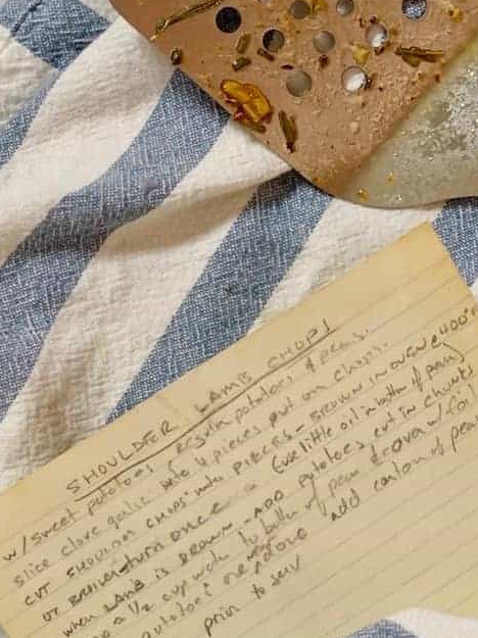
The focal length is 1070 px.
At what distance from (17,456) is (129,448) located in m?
0.04

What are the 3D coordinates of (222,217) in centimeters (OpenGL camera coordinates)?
(-1, 4, -41)

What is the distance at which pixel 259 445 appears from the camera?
0.39 m

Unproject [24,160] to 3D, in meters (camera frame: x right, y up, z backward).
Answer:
(-0.08, 0.06, -0.41)

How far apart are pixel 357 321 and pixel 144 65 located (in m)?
0.13

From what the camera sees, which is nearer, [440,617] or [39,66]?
[440,617]

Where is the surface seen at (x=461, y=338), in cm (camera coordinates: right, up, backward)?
(8, -1, -40)

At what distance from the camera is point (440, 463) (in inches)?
15.5

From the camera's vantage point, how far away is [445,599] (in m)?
0.39

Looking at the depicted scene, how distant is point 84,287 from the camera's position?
1.32ft

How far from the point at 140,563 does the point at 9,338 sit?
0.10 meters

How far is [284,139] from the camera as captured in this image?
403mm

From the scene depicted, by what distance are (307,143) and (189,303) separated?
0.25 ft

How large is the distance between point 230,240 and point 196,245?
0.01 meters

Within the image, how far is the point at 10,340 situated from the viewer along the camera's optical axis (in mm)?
397

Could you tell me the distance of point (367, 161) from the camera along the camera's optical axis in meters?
0.40

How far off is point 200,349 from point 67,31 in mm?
134

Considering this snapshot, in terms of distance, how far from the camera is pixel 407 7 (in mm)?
398

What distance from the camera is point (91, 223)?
0.40 meters
